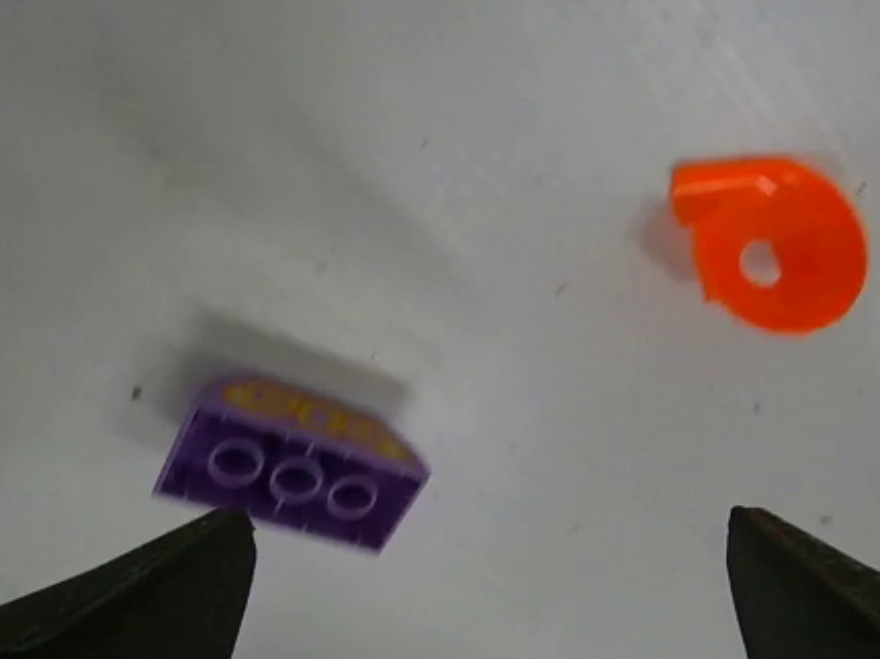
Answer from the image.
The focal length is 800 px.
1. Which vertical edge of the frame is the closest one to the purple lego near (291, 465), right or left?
left
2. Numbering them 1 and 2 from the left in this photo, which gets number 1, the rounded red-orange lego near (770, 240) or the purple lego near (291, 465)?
the purple lego
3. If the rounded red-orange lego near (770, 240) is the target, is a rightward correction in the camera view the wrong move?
no
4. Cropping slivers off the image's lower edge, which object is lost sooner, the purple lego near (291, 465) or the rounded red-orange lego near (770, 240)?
the purple lego
